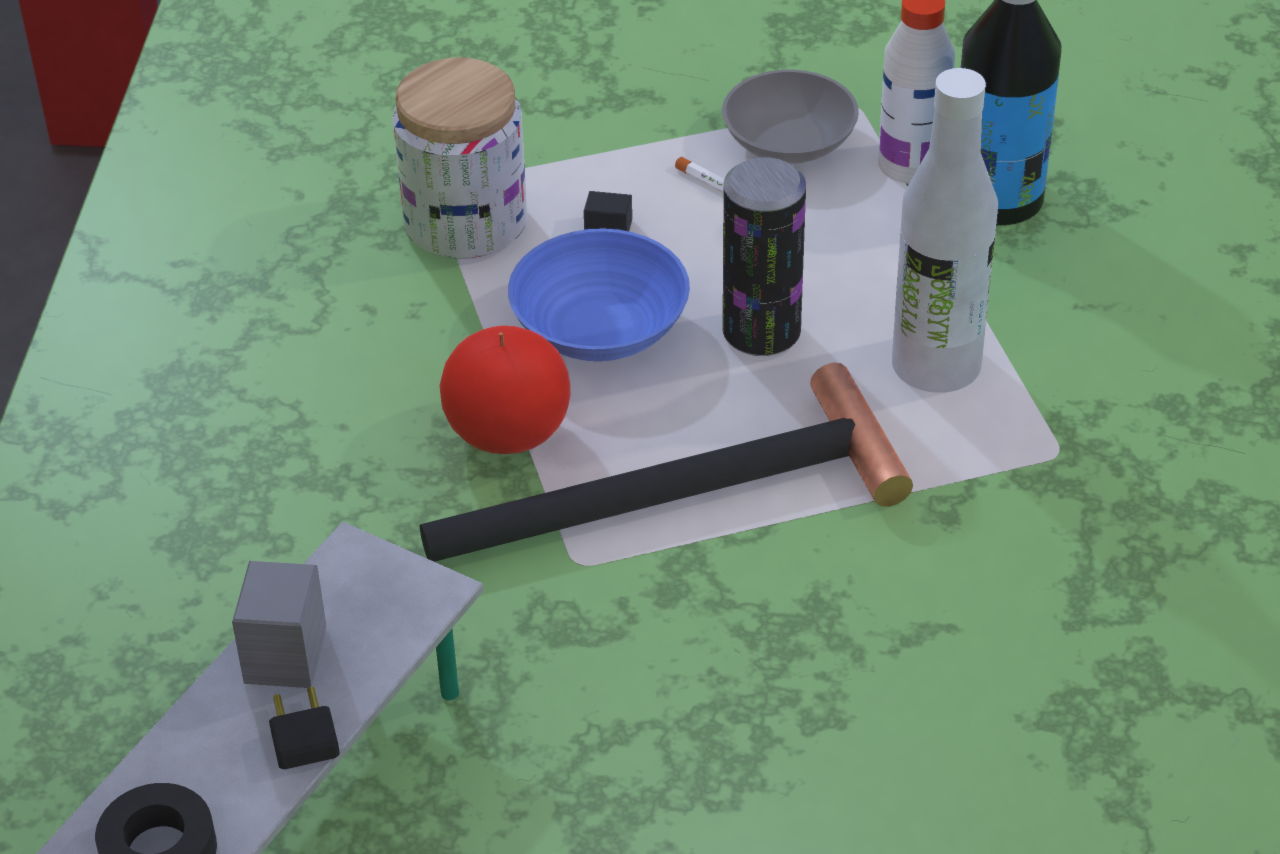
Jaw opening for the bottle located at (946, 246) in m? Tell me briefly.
0.06 m
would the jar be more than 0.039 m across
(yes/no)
yes
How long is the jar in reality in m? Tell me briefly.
Best guess, 0.14 m.
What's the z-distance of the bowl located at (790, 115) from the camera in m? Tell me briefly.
1.93 m.
